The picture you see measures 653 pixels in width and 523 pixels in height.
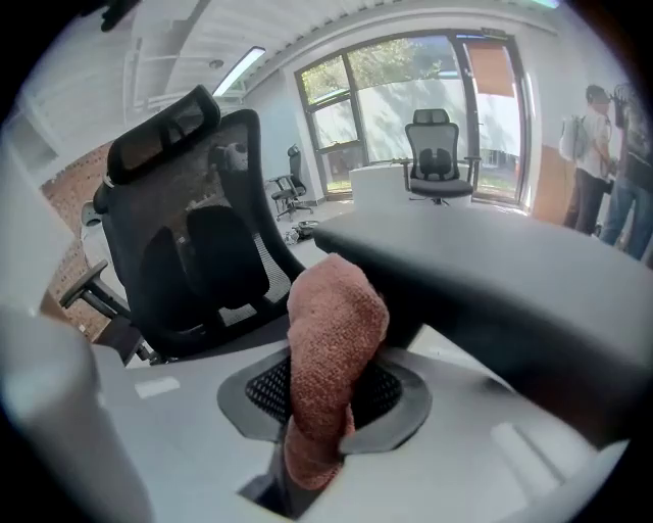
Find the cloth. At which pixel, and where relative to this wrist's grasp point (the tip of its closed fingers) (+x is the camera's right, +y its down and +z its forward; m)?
[332,348], offset (0.009, -0.015, -0.043)

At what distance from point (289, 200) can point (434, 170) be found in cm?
219.2

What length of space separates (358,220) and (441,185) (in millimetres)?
1368

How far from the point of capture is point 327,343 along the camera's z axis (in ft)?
0.210

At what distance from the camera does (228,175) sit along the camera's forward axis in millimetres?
288

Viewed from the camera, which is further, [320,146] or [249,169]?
[320,146]

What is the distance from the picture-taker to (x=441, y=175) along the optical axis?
45.73 inches

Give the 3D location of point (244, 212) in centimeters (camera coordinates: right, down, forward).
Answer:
(-17.8, -10.7, 29.8)

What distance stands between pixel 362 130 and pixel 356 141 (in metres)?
0.211

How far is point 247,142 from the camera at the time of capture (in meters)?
0.293

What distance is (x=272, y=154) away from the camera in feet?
8.900

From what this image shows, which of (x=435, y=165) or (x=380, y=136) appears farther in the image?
(x=380, y=136)

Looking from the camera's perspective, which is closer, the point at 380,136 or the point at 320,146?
the point at 380,136

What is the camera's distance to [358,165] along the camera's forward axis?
2.419 meters

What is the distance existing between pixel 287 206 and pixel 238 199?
2560mm

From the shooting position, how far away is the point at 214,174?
0.280 meters

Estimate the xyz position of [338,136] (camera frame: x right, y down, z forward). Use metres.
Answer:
(0.182, -2.212, 2.250)

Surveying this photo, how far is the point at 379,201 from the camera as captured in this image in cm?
179.0

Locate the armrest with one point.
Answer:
(490, 286)
